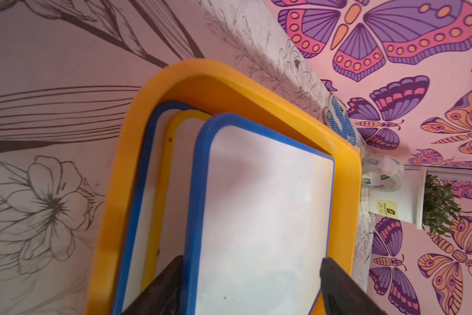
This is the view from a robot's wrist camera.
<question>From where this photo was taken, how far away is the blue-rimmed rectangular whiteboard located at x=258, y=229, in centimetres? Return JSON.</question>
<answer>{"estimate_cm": 12.9}</answer>
